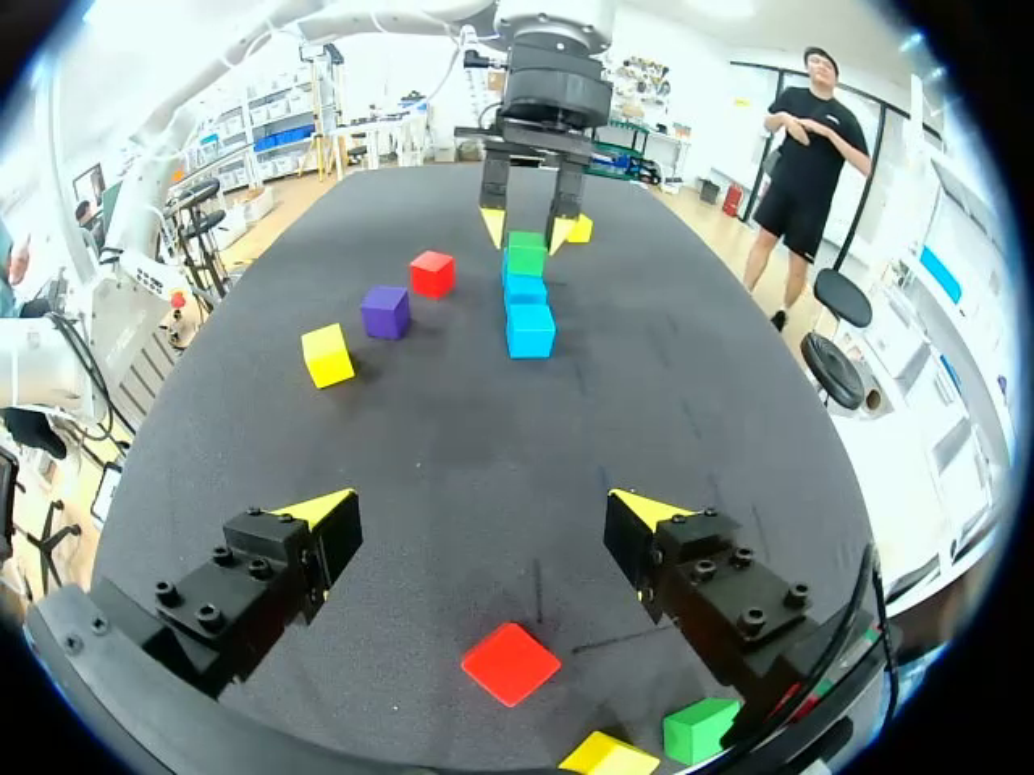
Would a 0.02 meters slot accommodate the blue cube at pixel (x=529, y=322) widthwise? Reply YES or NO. NO
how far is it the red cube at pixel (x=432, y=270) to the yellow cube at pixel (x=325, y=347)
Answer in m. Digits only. 0.118
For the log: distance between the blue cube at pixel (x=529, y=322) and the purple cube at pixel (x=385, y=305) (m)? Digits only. 0.108
